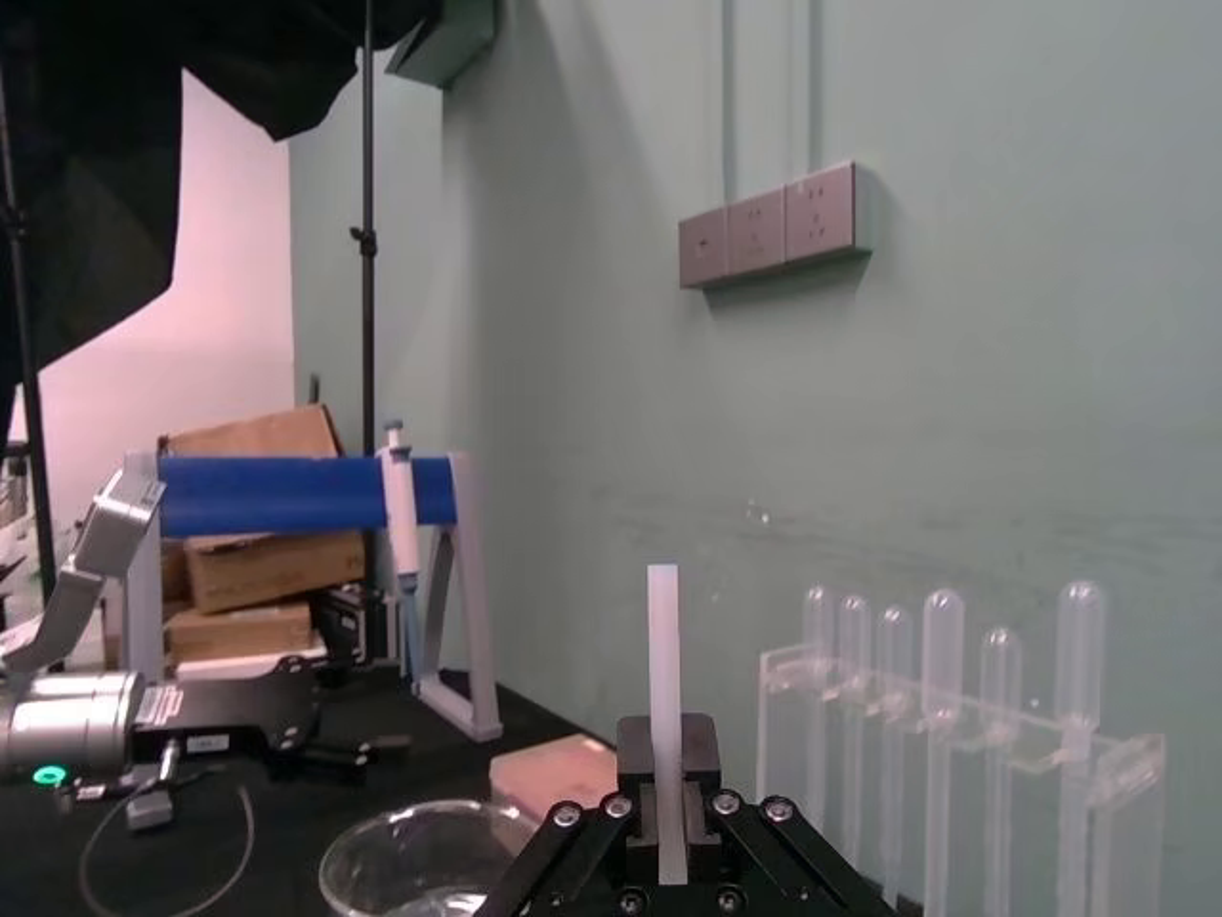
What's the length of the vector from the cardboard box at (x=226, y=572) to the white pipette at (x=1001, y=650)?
About 188.5 cm.
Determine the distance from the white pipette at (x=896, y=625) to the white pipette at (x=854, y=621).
About 2.5 cm.
